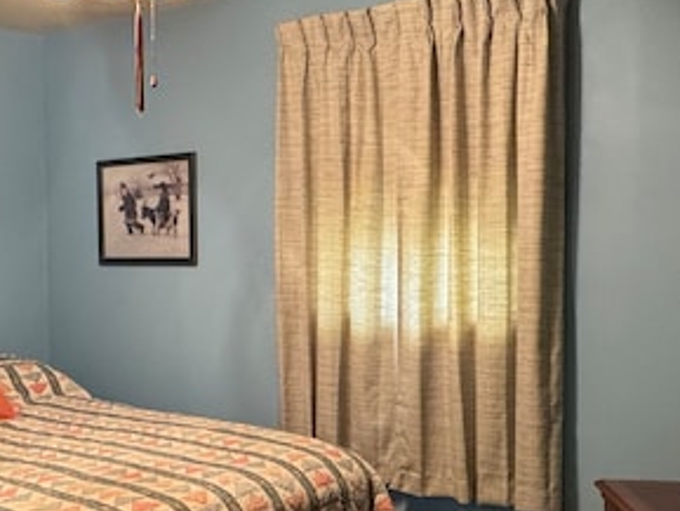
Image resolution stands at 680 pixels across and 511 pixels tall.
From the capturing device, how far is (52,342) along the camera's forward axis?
170 inches

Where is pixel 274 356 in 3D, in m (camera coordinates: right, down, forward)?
(-0.27, 0.40, 3.65)

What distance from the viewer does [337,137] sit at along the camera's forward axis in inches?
133

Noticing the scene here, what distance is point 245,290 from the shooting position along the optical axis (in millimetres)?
3714

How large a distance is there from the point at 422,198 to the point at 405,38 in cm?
54

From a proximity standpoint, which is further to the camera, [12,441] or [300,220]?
[300,220]

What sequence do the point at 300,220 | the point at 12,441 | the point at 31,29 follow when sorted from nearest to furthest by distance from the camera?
the point at 12,441 < the point at 300,220 < the point at 31,29

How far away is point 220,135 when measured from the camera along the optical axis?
376cm

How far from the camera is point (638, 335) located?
9.73 feet

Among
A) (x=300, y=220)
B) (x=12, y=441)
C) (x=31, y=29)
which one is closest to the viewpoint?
(x=12, y=441)

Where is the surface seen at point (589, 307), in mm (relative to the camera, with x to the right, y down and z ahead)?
(763, 167, 3040)

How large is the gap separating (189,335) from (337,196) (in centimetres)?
98

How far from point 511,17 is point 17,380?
2256mm

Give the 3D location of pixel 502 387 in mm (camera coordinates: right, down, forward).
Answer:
(511, 428, 3072)

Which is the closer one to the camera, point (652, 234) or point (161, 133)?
point (652, 234)

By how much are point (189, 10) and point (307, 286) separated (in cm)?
130

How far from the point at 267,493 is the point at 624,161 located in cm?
147

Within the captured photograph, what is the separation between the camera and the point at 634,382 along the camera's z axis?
2969 millimetres

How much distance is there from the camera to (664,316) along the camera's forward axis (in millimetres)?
2931

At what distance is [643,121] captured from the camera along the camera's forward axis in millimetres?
2945

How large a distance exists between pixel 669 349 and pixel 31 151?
9.38 feet

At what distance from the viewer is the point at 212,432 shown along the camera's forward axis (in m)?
3.05

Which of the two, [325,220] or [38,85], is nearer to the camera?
[325,220]
